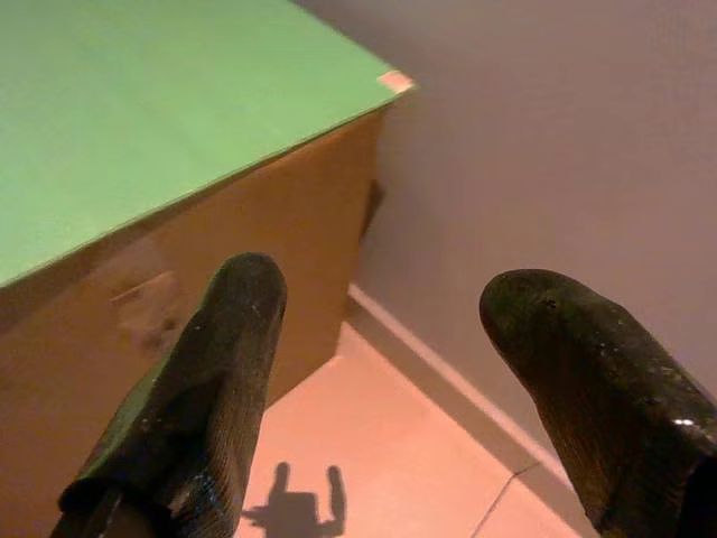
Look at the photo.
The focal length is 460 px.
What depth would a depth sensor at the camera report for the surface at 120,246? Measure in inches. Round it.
11
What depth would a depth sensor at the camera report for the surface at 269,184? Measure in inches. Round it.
14
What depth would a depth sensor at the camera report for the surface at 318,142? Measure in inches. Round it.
15
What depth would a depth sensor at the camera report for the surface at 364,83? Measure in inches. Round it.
16
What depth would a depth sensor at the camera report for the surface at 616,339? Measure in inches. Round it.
3
